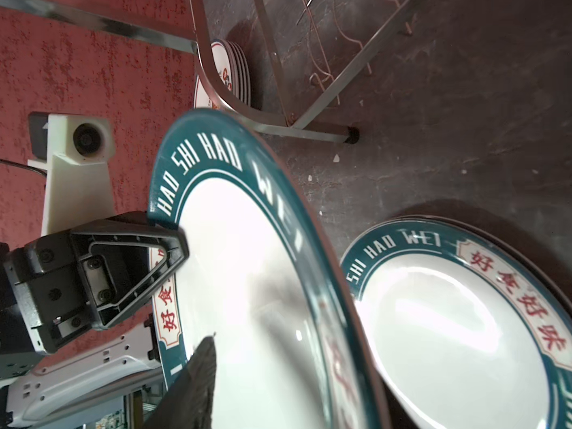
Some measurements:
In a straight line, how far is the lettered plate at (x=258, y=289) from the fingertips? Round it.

3 cm.

